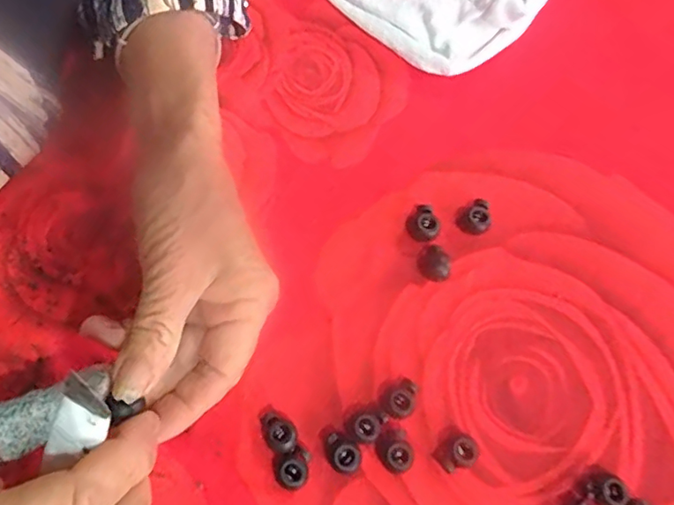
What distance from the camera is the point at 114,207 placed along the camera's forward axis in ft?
0.935

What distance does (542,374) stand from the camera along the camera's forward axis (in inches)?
11.52

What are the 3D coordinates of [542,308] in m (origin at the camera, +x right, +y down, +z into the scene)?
(0.106, 0.029, 0.304)

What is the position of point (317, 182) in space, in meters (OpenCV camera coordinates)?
(-0.013, -0.040, 0.311)

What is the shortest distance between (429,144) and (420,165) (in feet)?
0.047

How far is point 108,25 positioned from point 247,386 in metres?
0.200

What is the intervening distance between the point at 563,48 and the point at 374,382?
24.7 centimetres

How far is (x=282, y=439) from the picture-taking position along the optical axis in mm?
255

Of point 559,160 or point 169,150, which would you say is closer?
point 169,150

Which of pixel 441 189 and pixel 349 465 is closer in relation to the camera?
pixel 349 465

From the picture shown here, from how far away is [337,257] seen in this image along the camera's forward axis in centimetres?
29.8

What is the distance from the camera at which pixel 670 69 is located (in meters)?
0.366

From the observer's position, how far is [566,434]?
0.285 metres

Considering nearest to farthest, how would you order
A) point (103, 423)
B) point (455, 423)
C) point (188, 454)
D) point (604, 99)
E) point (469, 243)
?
point (103, 423) → point (188, 454) → point (455, 423) → point (469, 243) → point (604, 99)

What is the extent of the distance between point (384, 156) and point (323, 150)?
3.5cm

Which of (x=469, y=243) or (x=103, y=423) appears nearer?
(x=103, y=423)

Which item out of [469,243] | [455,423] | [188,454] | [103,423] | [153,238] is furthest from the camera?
[469,243]

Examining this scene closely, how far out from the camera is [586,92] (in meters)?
0.354

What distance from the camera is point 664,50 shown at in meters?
0.371

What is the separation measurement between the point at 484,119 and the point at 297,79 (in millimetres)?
114

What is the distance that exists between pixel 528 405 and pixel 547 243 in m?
0.088

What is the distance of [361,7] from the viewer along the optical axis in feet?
1.112

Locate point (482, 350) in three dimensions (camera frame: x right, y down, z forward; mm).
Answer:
(72, 50, 292)
